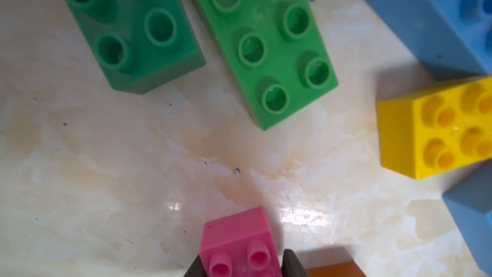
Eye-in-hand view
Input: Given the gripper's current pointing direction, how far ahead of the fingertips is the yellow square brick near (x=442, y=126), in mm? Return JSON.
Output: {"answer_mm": 5}
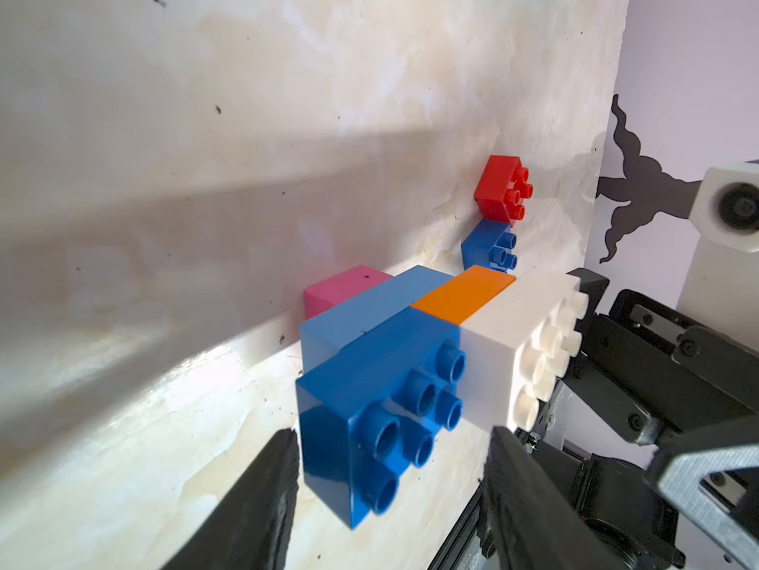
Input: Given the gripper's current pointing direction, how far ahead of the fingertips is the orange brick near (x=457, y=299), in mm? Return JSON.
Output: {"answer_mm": 42}
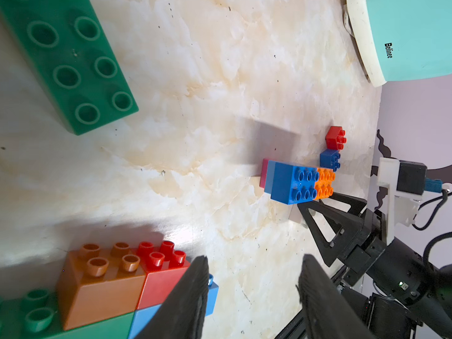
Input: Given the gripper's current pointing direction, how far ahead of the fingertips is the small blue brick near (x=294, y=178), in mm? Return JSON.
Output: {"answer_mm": 88}
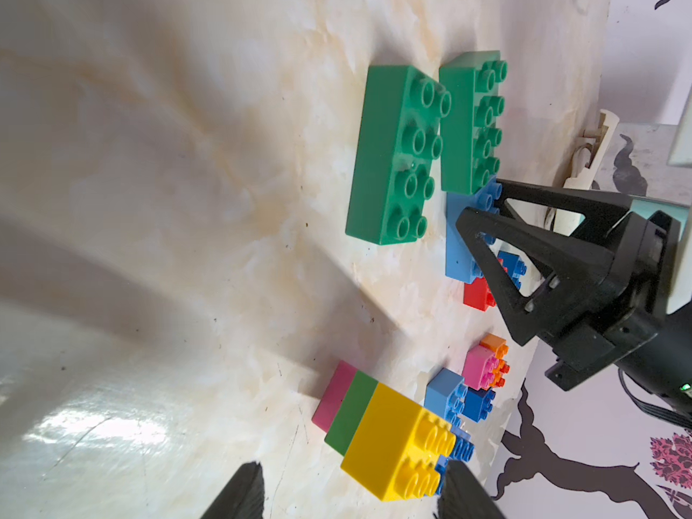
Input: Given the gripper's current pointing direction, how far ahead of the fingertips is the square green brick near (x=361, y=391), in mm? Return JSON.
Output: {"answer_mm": 43}
